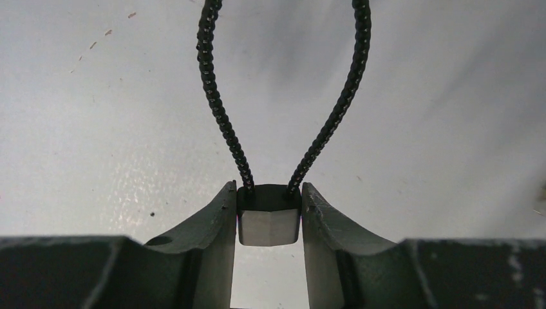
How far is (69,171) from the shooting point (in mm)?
186

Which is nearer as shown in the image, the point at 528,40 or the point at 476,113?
the point at 528,40

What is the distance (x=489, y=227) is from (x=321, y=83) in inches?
12.46

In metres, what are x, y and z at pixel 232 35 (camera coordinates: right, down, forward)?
(-0.023, -0.065, 0.151)

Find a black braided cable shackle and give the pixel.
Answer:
[222,115]

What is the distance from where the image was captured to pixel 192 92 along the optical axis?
0.167 m

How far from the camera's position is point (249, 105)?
0.588 ft

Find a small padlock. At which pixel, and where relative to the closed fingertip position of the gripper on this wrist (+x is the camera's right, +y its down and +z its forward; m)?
[268, 222], offset (-0.002, 0.016, -0.007)

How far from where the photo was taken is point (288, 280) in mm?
334

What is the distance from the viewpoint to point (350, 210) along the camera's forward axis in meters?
0.268

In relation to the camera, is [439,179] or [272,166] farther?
[439,179]

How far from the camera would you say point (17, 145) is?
16.8cm

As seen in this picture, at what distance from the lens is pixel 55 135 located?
0.552ft

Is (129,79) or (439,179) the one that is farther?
(439,179)

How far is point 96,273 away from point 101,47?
14.8 centimetres

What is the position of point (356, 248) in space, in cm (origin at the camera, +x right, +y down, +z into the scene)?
(1.9, 2.2, 6.5)

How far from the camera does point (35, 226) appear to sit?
211mm

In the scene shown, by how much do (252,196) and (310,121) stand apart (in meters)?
0.078

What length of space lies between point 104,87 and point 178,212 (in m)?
0.114
